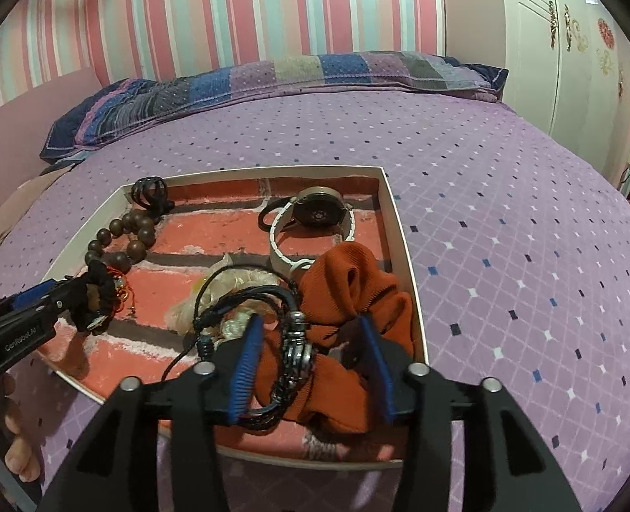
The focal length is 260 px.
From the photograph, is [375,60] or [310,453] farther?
[375,60]

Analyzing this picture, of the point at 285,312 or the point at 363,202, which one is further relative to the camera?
the point at 363,202

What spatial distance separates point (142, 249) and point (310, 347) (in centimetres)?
19.5

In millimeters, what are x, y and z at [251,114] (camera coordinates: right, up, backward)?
(-166, 375, -595)

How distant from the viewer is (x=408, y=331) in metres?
0.117

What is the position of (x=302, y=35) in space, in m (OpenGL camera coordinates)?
(-0.062, 1.241, -1.057)

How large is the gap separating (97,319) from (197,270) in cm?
10.1

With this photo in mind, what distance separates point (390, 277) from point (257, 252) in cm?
11.9

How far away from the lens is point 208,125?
568mm

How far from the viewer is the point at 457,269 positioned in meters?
0.182

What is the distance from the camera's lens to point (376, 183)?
0.812ft

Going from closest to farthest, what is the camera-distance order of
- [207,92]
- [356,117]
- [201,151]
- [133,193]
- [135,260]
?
1. [135,260]
2. [133,193]
3. [201,151]
4. [356,117]
5. [207,92]

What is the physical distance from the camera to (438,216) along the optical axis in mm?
230

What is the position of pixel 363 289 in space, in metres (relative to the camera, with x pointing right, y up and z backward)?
(0.023, -0.016, -0.122)

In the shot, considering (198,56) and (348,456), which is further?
(198,56)

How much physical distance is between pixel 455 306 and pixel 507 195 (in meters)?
0.203

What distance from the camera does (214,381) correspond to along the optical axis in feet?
0.230

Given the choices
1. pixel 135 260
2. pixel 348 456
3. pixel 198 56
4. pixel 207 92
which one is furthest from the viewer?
pixel 198 56

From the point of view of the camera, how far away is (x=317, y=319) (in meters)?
0.120

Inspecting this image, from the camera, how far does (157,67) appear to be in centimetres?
106.5

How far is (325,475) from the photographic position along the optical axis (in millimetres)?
91

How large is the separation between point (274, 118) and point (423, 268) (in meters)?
0.495

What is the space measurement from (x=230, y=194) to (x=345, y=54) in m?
0.877
